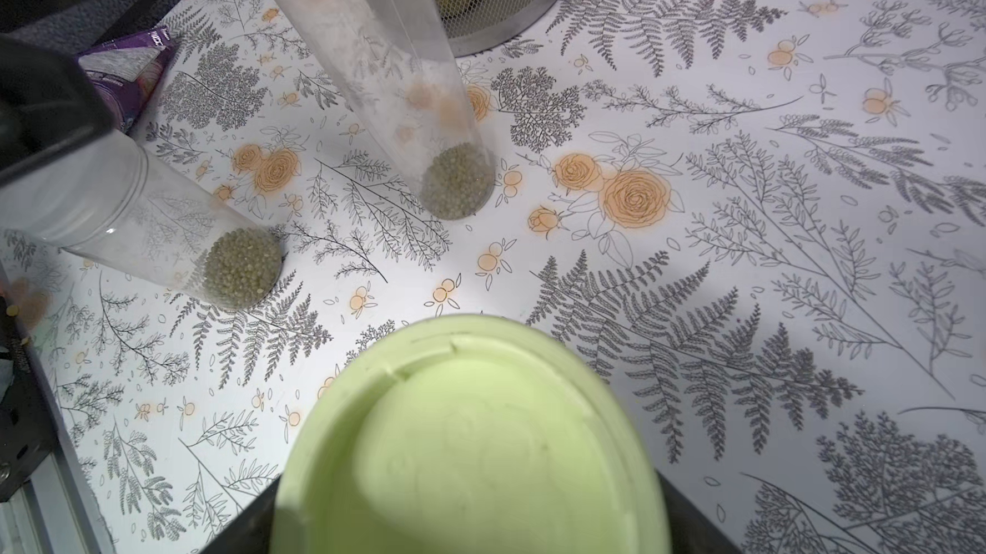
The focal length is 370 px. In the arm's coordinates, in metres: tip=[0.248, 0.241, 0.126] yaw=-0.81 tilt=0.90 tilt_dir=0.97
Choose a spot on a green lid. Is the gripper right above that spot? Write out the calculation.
Green lid: pixel (467, 460)
Spot straight below the gripper: (465, 489)
Offset right in the picture ≈ 0.007 m
Offset up in the picture ≈ 0.007 m
Picture right, in the arm's axes = (cos(yaw), sin(yaw)) = (cos(-0.81), sin(-0.81)) = (0.689, -0.724)
Picture up, in the arm's axes = (-sin(yaw), cos(yaw)) = (0.724, 0.689)
Move = offset right × picture right + offset up × picture up = 0.007 × (0.689, -0.724) + 0.007 × (0.724, 0.689) = (0.010, 0.000) m
Goal = tip + move = (0.248, 0.241) + (0.010, 0.000) = (0.258, 0.241) m
Length of the move = √(0.010² + 0.000²) = 0.010 m
Lined up (within 0.02 m)? 0.010 < 0.02, so yes
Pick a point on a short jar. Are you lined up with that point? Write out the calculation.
Short jar: pixel (156, 218)
Spot straight below the gripper: (465, 489)
Offset right in the picture ≈ -0.181 m
Offset up in the picture ≈ 0.117 m
Picture right, in the arm's axes = (cos(yaw), sin(yaw)) = (cos(-0.81), sin(-0.81)) = (0.689, -0.724)
Picture up, in the arm's axes = (-sin(yaw), cos(yaw)) = (0.724, 0.689)
Move = offset right × picture right + offset up × picture up = -0.181 × (0.689, -0.724) + 0.117 × (0.724, 0.689) = (-0.040, 0.212) m
Goal = tip + move = (0.248, 0.241) + (-0.040, 0.212) = (0.208, 0.453) m
Length of the move = √((-0.040)² + 0.212²) = 0.216 m
Lined up (within 0.02 m)? 0.216 ≥ 0.02, so no
